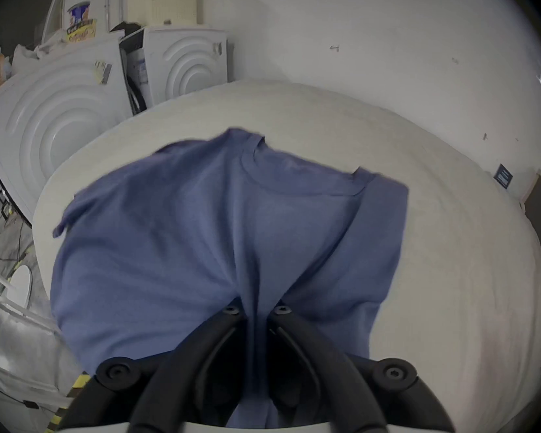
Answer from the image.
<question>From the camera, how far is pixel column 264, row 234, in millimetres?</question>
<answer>approx. 155 mm</answer>
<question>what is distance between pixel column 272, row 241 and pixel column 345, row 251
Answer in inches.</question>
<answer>approx. 2.5 in</answer>
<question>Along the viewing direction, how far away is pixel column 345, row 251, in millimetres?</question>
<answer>approx. 149 mm</answer>
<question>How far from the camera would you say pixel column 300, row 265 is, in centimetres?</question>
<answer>approx. 13.8 cm</answer>
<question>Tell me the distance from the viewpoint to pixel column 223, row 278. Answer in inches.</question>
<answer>approx. 5.1 in</answer>
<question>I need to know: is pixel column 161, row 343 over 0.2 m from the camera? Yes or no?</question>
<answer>no</answer>
